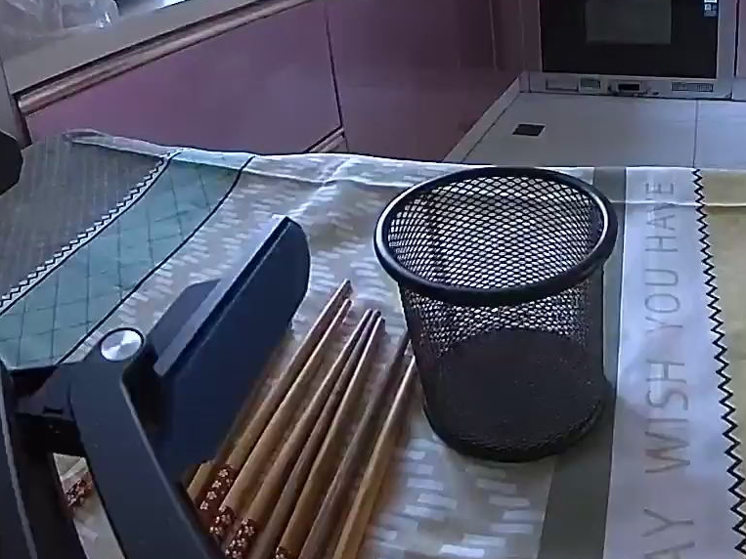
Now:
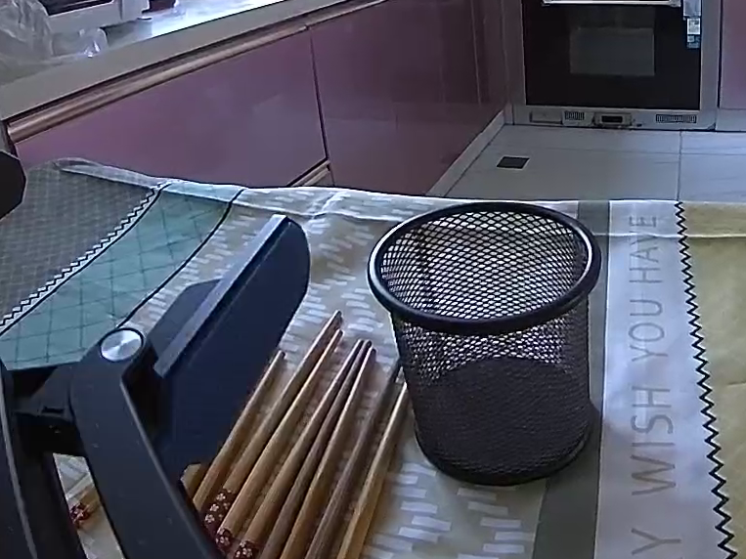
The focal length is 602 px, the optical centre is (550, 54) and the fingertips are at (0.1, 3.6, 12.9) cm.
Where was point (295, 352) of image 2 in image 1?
[303, 322]
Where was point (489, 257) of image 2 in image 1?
[501, 223]
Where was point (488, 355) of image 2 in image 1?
[499, 326]
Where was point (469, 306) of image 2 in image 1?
[481, 275]
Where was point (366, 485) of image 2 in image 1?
[372, 461]
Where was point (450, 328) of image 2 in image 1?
[460, 298]
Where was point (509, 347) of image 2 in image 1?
[521, 318]
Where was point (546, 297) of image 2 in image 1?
[559, 266]
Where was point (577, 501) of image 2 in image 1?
[588, 480]
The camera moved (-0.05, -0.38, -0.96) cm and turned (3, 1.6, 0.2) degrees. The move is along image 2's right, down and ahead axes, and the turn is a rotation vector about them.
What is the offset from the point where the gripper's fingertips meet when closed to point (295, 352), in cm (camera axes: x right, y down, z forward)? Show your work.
Match in image 1: (303, 322)
Lens distortion: too large to triangulate
Estimated depth ≈ 28.3 cm
Right of the camera ≈ -14.1 cm
Down from the camera ≈ 16.5 cm
Offset = (right, down, depth) - fingertips = (-14.1, 16.5, 28.3) - (0.1, 3.6, 12.9) = (-14.2, 12.9, 15.4) cm
Between the fingers? no
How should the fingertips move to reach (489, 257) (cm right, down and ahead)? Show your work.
Match in image 1: (501, 223)
Lens distortion: small
Without the rotation = (501, 223) rotated by (-3, -1.6, -0.2) degrees = (484, 258)
Shift in x = 484 - 489 = -5 px, too small to triangulate
Estimated depth ≈ 25.0 cm
Right of the camera ≈ -2.6 cm
Down from the camera ≈ 8.8 cm
Offset = (right, down, depth) - fingertips = (-2.6, 8.8, 25.0) - (0.1, 3.6, 12.9) = (-2.7, 5.2, 12.1) cm
Between the fingers? no
